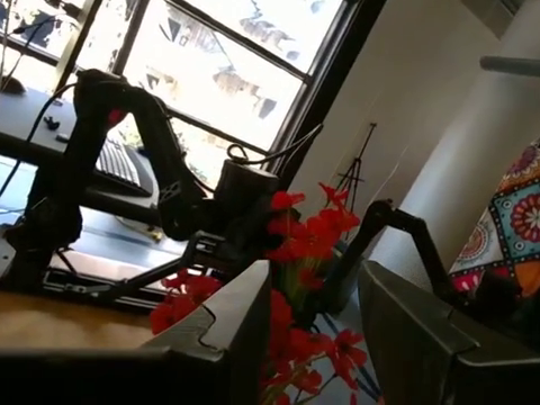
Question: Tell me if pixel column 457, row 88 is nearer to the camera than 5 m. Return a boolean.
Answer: true

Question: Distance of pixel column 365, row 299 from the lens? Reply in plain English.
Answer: 0.10 m or so.

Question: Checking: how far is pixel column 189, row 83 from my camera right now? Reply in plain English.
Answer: Looks like 3.31 m.

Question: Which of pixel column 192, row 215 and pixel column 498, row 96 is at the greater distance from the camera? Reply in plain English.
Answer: Pixel column 498, row 96 is further away.

